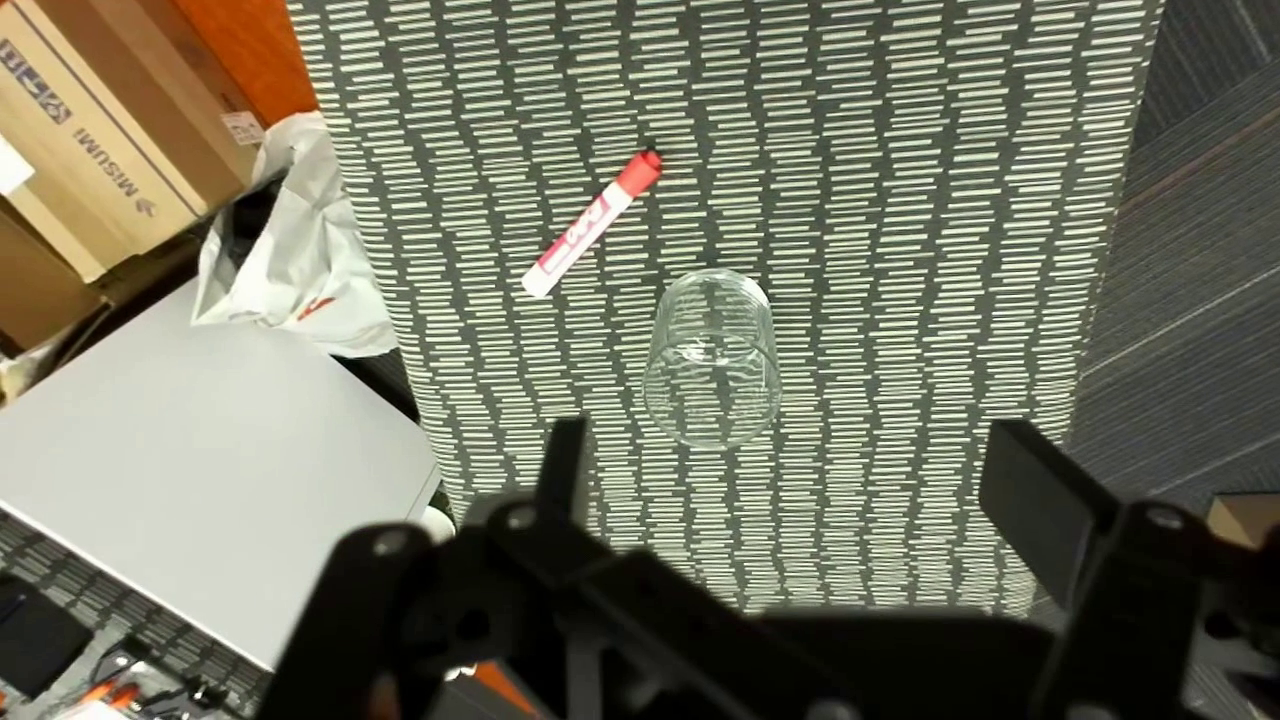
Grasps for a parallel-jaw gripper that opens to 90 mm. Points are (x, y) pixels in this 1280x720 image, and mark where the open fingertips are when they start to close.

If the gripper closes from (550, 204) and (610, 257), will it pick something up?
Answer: Yes

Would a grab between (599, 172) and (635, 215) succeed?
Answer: Yes

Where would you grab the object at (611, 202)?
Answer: [[568, 200], [614, 240]]

